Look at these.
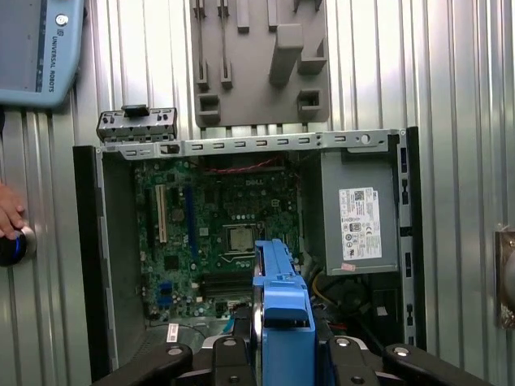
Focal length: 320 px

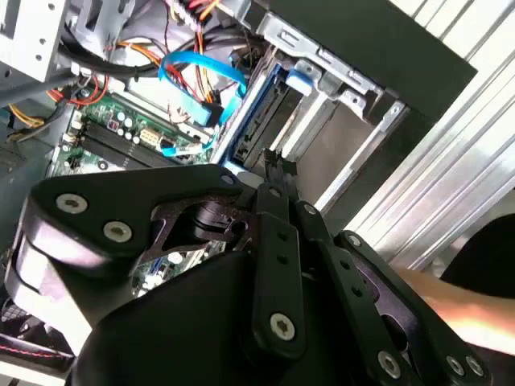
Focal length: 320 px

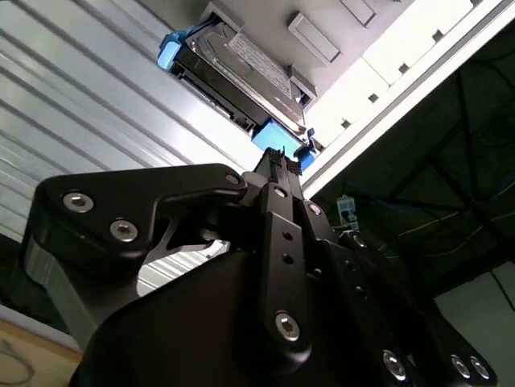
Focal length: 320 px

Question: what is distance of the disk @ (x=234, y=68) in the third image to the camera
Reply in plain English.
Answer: Relative to the camera, the disk @ (x=234, y=68) in the third image sits at a depth of 19.8 cm.

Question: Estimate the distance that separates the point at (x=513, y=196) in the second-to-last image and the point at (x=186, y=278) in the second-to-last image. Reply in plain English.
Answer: The direct distance between the point at (x=513, y=196) in the second-to-last image and the point at (x=186, y=278) in the second-to-last image works out to 49.8 cm.

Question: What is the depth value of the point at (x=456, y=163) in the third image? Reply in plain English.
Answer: The distance from the camera to the point at (x=456, y=163) in the third image comes out to 123.5 cm.

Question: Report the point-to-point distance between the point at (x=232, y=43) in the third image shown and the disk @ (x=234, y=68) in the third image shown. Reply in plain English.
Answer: Taking depth into account, the point at (x=232, y=43) in the third image shown and the disk @ (x=234, y=68) in the third image shown are 5.4 cm apart.

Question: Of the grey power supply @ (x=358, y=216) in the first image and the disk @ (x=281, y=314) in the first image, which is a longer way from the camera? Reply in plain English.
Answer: From the camera's viewpoint, the farther of the grey power supply @ (x=358, y=216) in the first image and the disk @ (x=281, y=314) in the first image is the grey power supply.

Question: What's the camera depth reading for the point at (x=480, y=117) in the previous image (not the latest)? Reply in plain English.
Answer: In camera coordinates, the point at (x=480, y=117) in the previous image (not the latest) has a depth of 36.5 cm.

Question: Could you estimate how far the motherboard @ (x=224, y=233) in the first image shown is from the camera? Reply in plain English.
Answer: From the lens, the motherboard @ (x=224, y=233) in the first image shown is about 48.3 cm away.

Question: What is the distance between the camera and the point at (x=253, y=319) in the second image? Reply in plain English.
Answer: The point at (x=253, y=319) in the second image has a depth from the camera of 6.3 cm.

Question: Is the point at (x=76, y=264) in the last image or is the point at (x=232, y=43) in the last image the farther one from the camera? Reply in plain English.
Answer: Between the point at (x=76, y=264) in the last image and the point at (x=232, y=43) in the last image, the one lying at greater depth is the point at (x=232, y=43) in the last image.

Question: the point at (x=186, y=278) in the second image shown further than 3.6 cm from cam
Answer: yes

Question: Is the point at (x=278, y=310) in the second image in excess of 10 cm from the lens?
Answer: no

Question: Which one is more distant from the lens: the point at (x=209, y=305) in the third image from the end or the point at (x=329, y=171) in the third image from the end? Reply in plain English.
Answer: Looking at the point at (x=209, y=305) in the third image from the end and the point at (x=329, y=171) in the third image from the end, the one further back is the point at (x=209, y=305) in the third image from the end.

